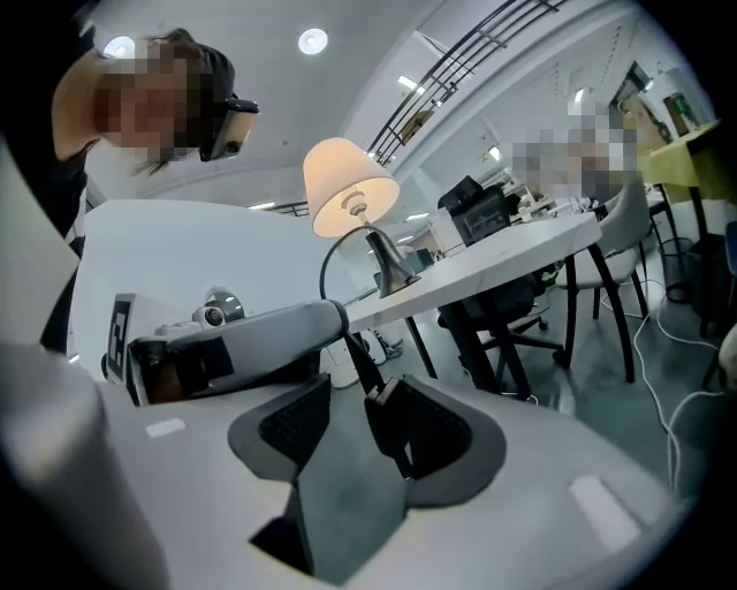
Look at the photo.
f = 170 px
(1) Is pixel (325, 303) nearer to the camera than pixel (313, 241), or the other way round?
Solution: Pixel (325, 303)
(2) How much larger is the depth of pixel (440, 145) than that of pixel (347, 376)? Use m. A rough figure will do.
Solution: About 0.5 metres
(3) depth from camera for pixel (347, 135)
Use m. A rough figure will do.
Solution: About 3.8 metres
